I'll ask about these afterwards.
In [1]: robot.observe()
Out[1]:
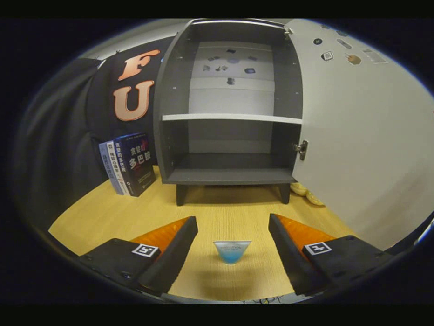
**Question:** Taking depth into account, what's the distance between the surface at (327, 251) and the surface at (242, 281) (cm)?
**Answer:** 27.4 centimetres

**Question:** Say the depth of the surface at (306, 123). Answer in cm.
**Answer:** 35.6 centimetres

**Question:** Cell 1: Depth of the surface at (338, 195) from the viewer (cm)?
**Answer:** 23.9 centimetres

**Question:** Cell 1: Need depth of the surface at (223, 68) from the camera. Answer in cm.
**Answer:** 56.5 centimetres

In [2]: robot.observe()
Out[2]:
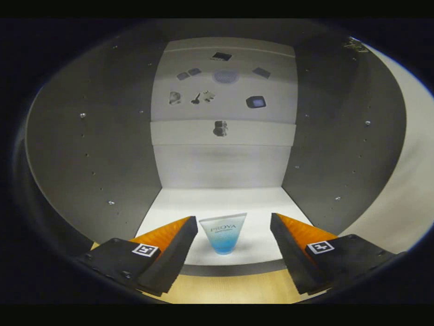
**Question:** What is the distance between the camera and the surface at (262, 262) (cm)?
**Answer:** 21.1 centimetres

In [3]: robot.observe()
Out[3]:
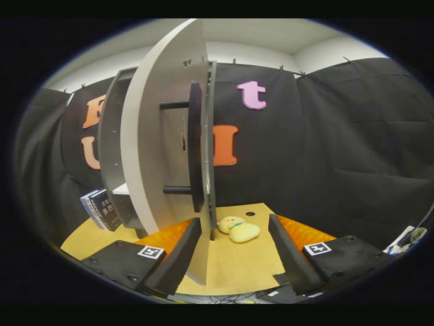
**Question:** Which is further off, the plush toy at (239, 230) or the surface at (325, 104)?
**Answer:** the surface at (325, 104)

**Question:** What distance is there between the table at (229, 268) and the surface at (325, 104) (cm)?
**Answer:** 131.8 centimetres

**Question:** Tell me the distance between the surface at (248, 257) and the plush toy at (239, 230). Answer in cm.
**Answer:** 17.2 centimetres

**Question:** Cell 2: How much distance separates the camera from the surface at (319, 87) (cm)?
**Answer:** 23.9 centimetres

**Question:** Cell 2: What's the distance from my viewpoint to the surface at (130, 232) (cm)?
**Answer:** 24.0 centimetres

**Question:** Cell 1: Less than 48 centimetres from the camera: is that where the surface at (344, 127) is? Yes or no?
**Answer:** yes

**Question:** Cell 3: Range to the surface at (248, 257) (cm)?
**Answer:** 52.3 centimetres

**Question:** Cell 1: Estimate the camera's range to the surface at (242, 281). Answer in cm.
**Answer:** 21.7 centimetres

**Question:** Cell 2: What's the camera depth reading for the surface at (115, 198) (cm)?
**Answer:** 21.9 centimetres

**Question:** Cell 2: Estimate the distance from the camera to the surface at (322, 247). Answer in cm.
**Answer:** 6.3 centimetres

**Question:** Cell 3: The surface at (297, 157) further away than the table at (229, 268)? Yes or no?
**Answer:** yes

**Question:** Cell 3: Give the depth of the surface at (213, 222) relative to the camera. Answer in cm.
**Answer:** 57.2 centimetres

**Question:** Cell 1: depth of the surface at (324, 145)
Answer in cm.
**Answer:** 28.7 centimetres

